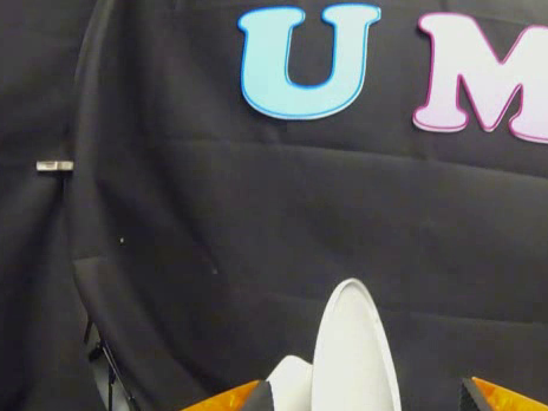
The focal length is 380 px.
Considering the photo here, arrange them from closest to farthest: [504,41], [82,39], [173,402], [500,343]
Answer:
[504,41] → [500,343] → [82,39] → [173,402]

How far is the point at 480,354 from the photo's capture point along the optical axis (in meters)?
0.81

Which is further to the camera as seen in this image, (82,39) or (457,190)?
(82,39)

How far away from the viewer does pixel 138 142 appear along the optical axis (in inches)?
41.19

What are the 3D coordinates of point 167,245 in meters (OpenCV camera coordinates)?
(-0.308, 0.122, 1.047)

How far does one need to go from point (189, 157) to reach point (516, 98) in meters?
0.81

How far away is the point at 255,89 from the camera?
891 mm

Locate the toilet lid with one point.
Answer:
(353, 371)

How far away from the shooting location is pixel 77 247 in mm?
1037

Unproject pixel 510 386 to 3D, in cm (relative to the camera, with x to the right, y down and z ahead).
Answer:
(63.3, 59.6, 80.0)

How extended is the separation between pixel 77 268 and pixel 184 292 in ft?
1.17

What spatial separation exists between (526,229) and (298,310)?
2.003 feet

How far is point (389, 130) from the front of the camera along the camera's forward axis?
801 mm

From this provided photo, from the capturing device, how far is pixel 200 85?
3.084 ft

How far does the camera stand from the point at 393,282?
2.803 feet

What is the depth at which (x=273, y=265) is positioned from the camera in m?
0.95

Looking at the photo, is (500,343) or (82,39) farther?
(82,39)

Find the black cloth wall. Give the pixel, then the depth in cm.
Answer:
(434, 229), 79.8 cm

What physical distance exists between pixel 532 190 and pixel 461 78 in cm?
33.4
